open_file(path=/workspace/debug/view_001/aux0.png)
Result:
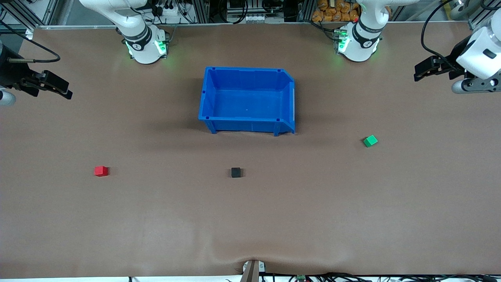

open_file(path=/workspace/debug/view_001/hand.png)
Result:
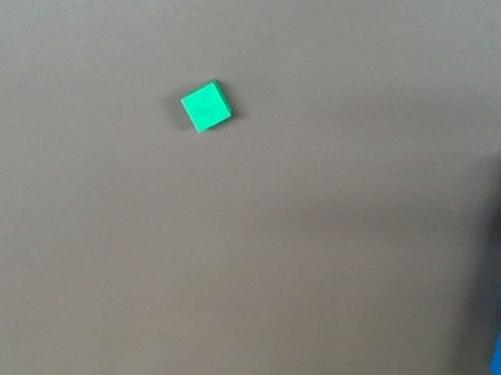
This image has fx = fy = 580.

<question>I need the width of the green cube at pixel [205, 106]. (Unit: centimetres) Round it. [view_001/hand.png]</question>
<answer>4 cm</answer>
